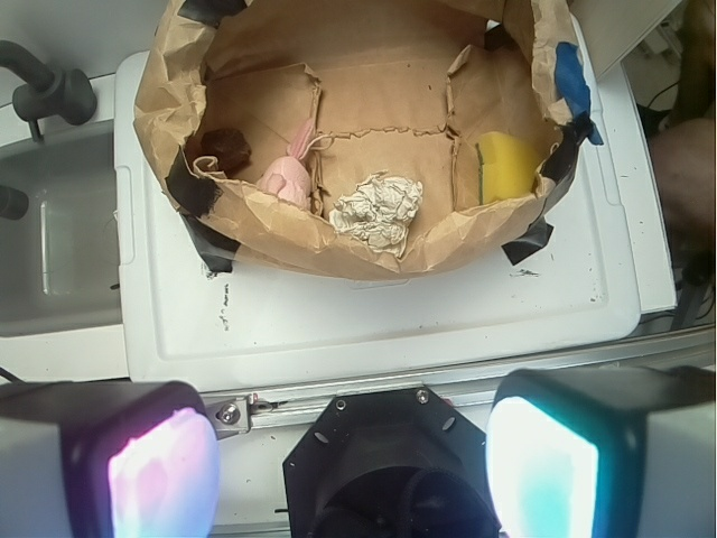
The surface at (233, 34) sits 26.5 cm from the camera.
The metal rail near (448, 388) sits 28.0 cm from the camera.
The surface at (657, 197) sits 28.7 cm from the camera.
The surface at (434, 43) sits 29.8 cm from the camera.
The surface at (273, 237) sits 19.1 cm from the camera.
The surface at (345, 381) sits 28.5 cm from the camera.
